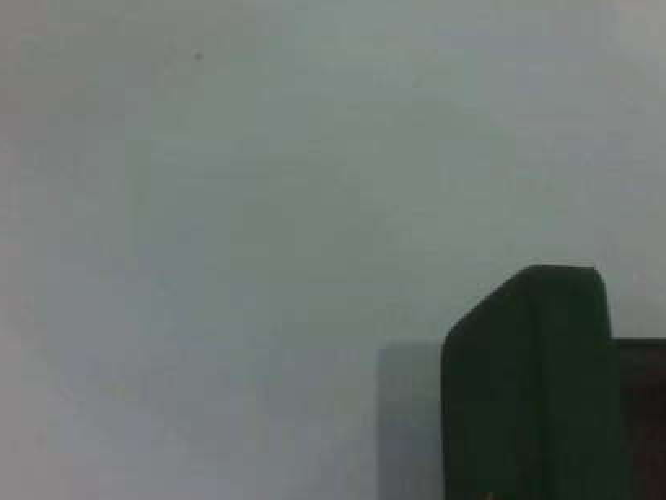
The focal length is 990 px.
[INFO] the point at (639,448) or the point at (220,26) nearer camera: The point at (639,448)
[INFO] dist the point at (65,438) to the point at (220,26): 140 mm
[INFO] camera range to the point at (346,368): 285 mm
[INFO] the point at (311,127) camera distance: 311 mm
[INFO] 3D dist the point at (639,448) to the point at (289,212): 118 mm
